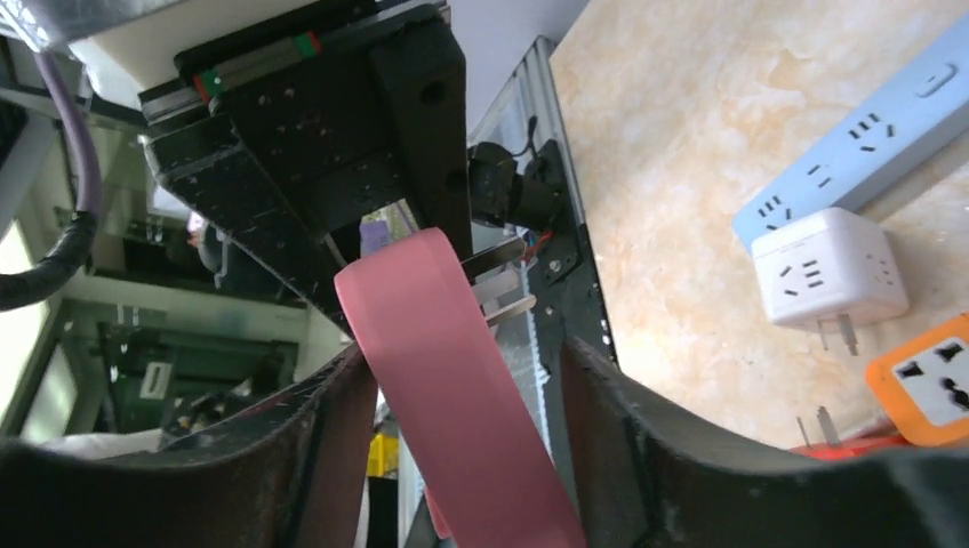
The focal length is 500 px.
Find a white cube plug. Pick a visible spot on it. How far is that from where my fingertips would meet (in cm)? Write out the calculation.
Where the fingertips would meet: pixel (471, 345), depth ≈ 14.9 cm
White cube plug: pixel (832, 290), depth ≈ 26.8 cm
Forward = object depth − fingertip depth = 26.8 − 14.9 = 11.9 cm
Right of the fingertips ≈ 19.5 cm
Down from the fingertips ≈ -1.3 cm
Distance = √(forward² + right² + down²) = √(11.9² + 19.5² + (-1.3)²) = 22.9 cm
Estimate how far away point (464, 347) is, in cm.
11.8
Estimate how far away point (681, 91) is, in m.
0.475
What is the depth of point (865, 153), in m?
0.293
